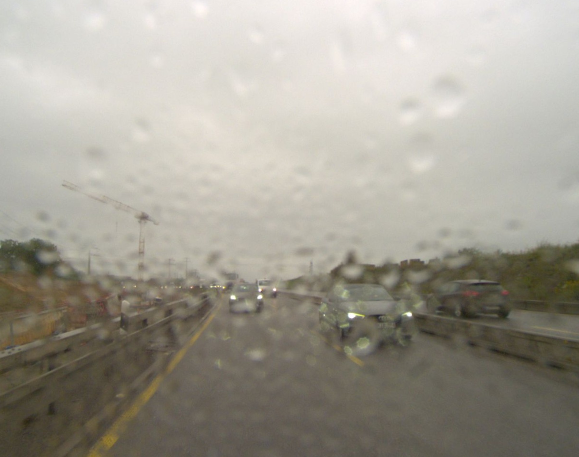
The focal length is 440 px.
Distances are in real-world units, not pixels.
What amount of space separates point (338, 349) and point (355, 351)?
18.9 inches

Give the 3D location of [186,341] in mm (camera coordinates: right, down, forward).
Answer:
(-2888, 3080, 11339)

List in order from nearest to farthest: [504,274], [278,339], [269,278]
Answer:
[278,339]
[504,274]
[269,278]

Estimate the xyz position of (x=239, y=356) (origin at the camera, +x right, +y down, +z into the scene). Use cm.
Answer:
(-116, 283, 927)

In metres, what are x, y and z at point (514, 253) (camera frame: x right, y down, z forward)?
(18.99, 2.41, 39.97)

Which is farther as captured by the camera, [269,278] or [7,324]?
[7,324]

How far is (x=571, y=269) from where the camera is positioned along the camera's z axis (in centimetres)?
3050

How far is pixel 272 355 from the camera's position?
31.1 feet

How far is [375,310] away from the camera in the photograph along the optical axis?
1113cm

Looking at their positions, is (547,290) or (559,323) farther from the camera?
(547,290)

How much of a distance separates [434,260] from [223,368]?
53976 mm

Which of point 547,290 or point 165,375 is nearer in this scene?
point 165,375

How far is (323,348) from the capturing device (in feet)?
34.5

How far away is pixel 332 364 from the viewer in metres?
8.46

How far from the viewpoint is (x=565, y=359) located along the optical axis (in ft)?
23.8

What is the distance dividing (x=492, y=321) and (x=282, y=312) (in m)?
10.5

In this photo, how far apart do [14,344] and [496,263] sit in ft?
215

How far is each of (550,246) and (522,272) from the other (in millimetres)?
2771

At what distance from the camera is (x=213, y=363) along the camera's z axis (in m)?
8.54

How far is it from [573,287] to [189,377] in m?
23.8

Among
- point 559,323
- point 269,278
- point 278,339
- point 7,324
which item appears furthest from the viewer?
point 7,324

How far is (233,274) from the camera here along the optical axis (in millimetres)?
71642

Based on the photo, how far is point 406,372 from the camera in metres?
7.79
